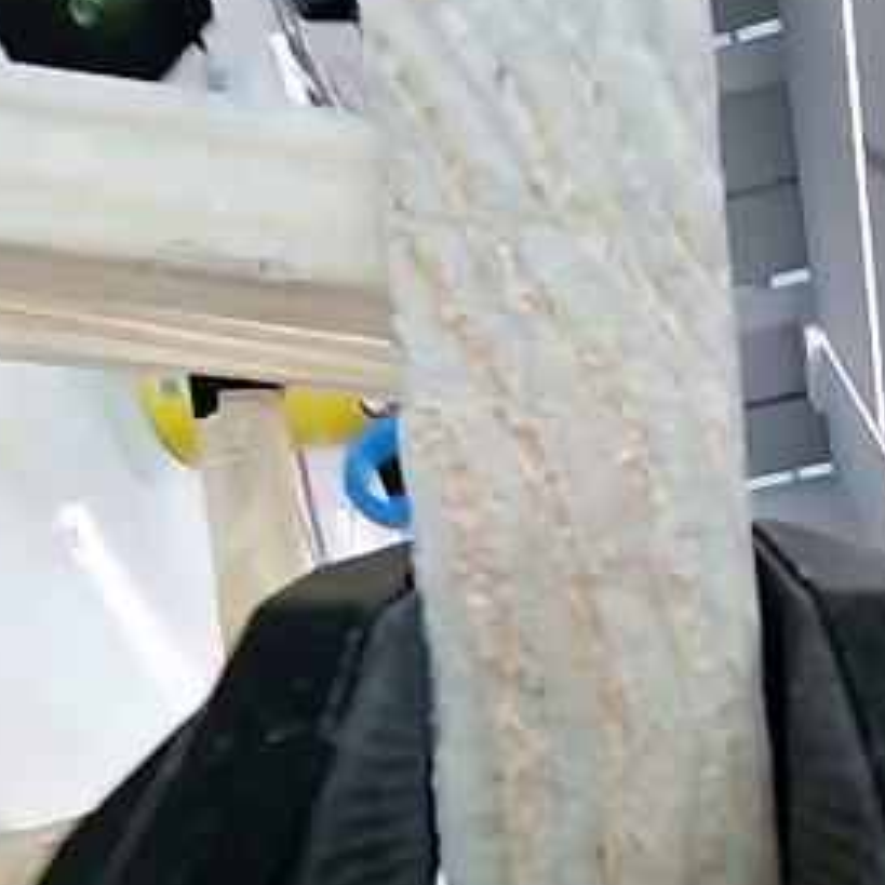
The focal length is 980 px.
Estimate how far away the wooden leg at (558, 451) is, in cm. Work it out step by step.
True span ≈ 2.5 cm
Edge pixels: (407, 463), (740, 438)
Span in the image = √((740 − 407)² + (463 − 438)²) = 334 px
Distance = focal length × true span / span in the image = 980 × 2.5 / 334 = 7.3 cm
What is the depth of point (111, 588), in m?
0.399
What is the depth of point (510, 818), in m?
0.074
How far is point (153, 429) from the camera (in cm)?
45.8
